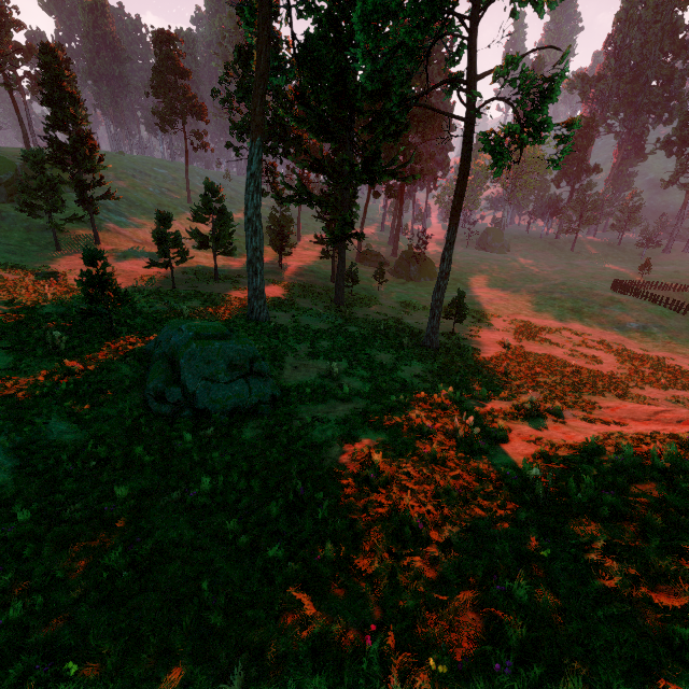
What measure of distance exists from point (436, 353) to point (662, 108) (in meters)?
100

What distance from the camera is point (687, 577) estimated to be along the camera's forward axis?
3.82m

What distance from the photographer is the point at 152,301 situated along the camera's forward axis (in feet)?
68.5

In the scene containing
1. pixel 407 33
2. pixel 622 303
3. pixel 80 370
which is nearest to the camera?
pixel 80 370

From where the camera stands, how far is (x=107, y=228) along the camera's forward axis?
40375 mm

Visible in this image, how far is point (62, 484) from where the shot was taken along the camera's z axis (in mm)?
6688

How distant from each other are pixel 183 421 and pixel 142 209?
54603 millimetres

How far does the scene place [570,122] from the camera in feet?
47.3

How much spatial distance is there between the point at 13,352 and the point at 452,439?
45.6ft

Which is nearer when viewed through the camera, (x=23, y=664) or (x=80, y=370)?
(x=23, y=664)

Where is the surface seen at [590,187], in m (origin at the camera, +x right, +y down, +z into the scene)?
(49.76, -31.69, 69.69)

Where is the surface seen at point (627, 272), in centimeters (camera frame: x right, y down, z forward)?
(5124, -1298, 6247)

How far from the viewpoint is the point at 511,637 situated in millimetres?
3451

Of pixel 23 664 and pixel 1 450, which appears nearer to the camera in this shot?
pixel 23 664

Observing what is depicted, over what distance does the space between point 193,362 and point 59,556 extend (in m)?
5.74

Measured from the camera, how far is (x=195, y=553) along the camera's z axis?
202 inches

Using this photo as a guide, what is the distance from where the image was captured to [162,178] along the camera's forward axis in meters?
68.9

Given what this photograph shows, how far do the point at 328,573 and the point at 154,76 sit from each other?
237 feet

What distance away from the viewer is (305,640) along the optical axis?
379cm

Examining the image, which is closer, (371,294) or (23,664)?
(23,664)

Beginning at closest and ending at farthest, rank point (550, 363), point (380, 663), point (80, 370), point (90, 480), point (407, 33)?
1. point (380, 663)
2. point (90, 480)
3. point (80, 370)
4. point (407, 33)
5. point (550, 363)

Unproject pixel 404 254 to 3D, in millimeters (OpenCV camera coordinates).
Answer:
(9149, -13764, 52750)

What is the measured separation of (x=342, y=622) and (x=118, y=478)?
17.6ft
